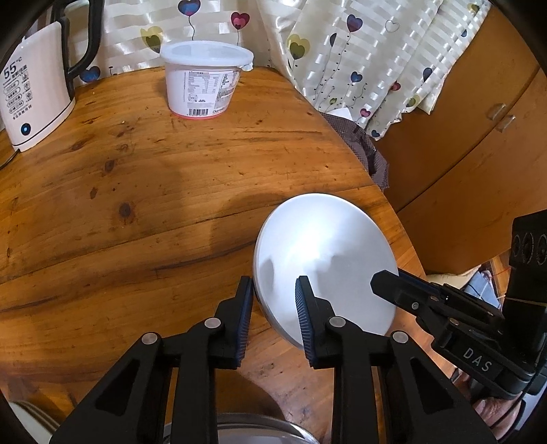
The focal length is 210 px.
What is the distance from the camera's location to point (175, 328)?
13.0 cm

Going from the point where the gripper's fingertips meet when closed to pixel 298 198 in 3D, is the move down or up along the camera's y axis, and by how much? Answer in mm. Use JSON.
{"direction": "up", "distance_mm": 55}

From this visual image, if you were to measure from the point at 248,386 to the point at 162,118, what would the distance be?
30.5 centimetres

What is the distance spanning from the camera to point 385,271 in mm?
131

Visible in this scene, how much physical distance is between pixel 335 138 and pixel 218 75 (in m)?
0.212

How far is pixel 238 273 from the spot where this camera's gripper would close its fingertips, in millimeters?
44

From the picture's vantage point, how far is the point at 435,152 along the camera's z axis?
0.603 m

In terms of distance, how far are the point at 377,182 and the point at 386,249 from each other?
532 mm

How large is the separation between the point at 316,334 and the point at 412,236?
0.978 metres

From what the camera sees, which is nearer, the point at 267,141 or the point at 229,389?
the point at 229,389

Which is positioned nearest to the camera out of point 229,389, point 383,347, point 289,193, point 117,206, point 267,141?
point 383,347

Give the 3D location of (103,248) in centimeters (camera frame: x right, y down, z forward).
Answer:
(-14.1, 1.6, 13.4)

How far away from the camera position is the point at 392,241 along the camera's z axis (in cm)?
24.4

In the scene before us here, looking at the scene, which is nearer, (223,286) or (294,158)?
(223,286)

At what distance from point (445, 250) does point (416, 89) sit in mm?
668

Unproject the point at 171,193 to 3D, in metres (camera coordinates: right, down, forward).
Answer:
(-0.094, -0.034, 0.178)

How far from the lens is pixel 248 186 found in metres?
0.209

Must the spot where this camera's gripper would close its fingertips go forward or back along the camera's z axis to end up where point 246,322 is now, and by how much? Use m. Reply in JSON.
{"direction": "back", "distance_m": 0.040}

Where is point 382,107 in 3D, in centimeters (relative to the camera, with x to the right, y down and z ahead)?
(42.7, -47.2, 63.3)

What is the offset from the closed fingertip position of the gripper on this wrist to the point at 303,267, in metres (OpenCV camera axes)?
(0.024, -0.005, 0.028)

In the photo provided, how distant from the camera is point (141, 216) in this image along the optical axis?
15.9 cm

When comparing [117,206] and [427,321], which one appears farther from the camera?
[117,206]

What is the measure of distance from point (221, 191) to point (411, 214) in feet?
2.961

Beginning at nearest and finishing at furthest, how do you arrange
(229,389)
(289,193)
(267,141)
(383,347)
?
(383,347) → (229,389) → (289,193) → (267,141)

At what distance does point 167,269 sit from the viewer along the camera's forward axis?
0.148 metres

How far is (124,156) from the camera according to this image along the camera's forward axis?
17.7 centimetres

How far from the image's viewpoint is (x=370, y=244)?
155 millimetres
